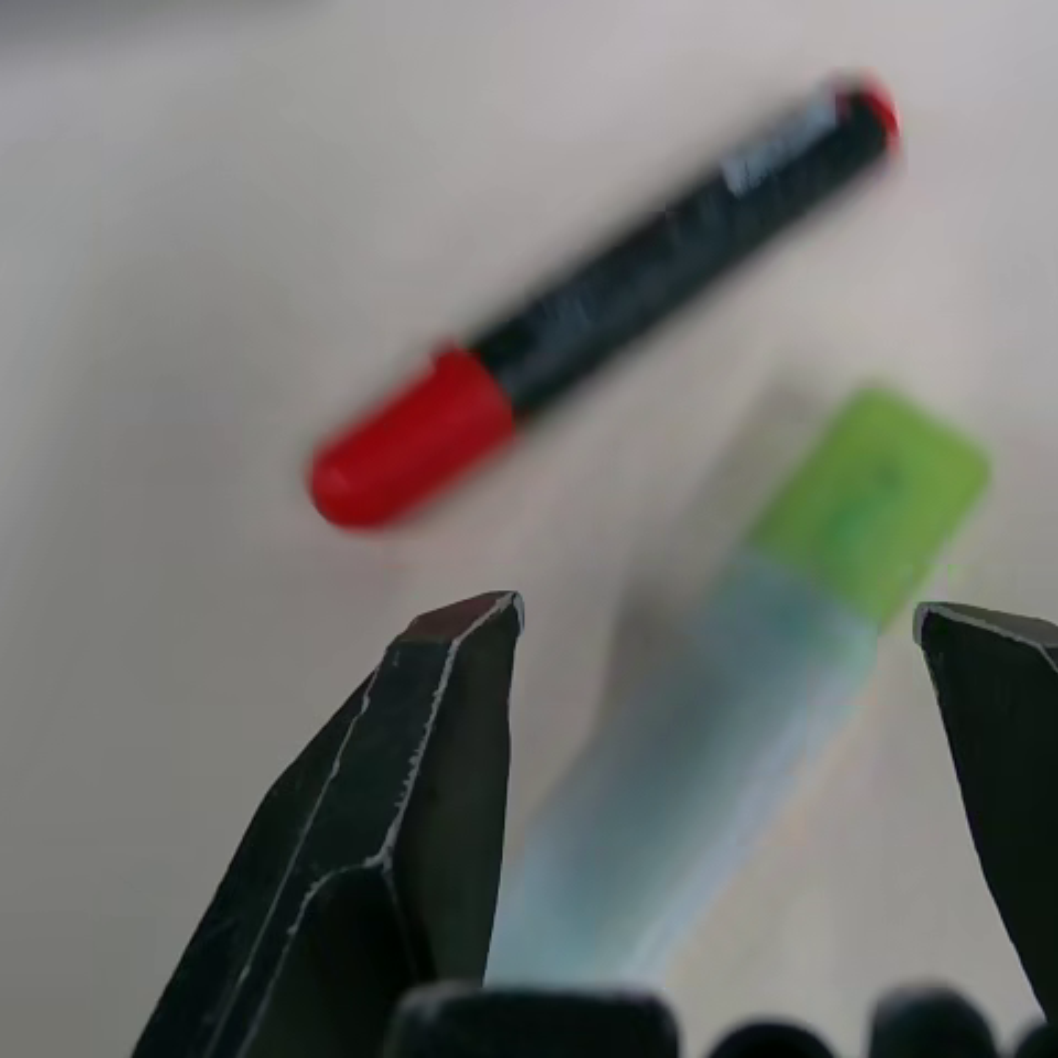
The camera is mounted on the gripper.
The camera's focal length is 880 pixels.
Question: What's the grasp width for the red marker @ (486, 384)?
Answer: 16 mm

